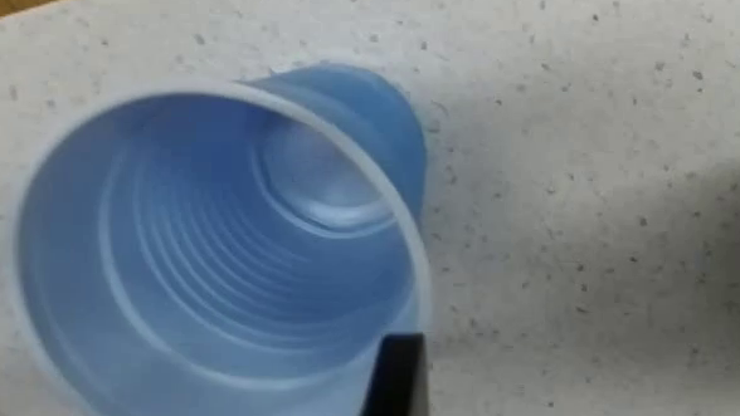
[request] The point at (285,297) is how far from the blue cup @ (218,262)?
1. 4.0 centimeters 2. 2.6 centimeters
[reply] 2.
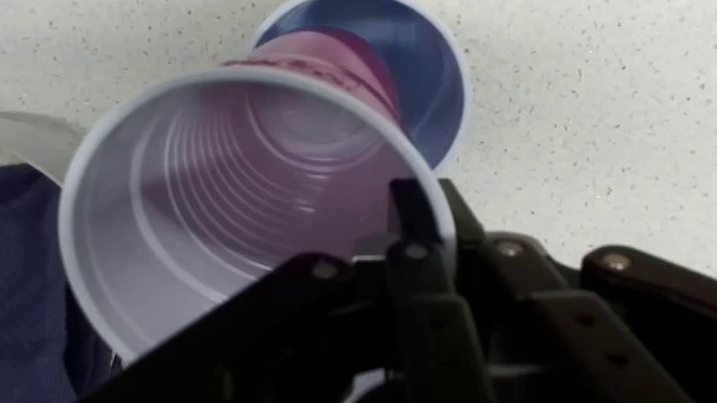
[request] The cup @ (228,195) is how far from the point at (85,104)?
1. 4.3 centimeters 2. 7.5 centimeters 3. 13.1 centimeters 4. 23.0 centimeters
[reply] 4.
